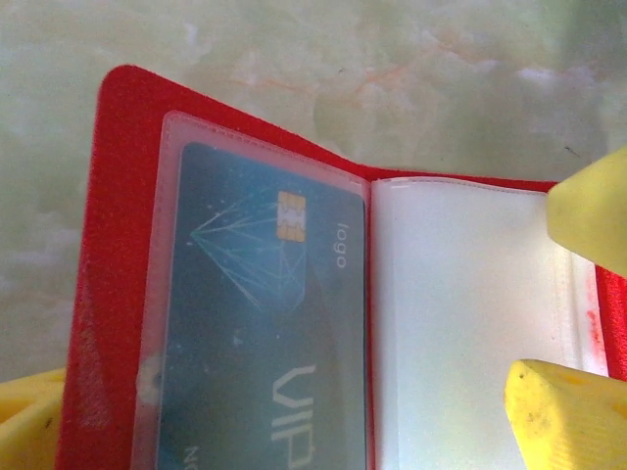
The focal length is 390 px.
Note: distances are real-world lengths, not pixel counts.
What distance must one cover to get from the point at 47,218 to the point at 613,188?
0.14m

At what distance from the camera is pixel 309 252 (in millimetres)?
91

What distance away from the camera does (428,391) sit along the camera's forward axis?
0.329ft

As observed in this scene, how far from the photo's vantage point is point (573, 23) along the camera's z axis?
0.15 m

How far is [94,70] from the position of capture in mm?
108

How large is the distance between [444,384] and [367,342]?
0.02m

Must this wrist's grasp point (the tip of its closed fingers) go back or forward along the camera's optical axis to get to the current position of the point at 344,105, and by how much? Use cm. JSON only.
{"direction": "forward", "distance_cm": 2.8}

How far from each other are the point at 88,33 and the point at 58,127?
30 millimetres

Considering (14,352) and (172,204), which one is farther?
(14,352)

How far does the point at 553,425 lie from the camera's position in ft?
0.25

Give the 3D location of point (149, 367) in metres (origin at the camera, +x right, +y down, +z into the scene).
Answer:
(-0.027, 0.022, 0.063)

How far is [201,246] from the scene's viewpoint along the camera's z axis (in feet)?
0.24

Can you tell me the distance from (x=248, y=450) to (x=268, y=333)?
2.2 cm

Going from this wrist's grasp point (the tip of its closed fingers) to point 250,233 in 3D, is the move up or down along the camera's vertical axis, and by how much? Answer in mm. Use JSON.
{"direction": "up", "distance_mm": 30}

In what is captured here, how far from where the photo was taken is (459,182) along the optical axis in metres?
0.12

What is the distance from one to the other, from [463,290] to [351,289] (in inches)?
1.33

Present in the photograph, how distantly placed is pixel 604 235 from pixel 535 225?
0.03 metres

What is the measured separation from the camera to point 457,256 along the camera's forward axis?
10.9 cm

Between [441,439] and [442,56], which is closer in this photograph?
[441,439]

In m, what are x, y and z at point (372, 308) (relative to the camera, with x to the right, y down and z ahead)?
(0.016, 0.020, 0.104)

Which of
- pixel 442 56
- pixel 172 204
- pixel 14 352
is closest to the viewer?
pixel 172 204

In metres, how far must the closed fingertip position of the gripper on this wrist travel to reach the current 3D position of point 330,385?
0.008

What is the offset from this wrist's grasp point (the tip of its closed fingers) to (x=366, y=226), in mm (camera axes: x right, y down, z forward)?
(14, -32, 12)

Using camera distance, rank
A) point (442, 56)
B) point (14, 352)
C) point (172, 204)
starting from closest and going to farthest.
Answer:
point (172, 204), point (14, 352), point (442, 56)

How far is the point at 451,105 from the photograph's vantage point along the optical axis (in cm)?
13.3

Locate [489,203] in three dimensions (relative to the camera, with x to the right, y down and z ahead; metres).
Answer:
(0.053, -0.010, 0.116)

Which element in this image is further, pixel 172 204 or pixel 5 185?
pixel 5 185
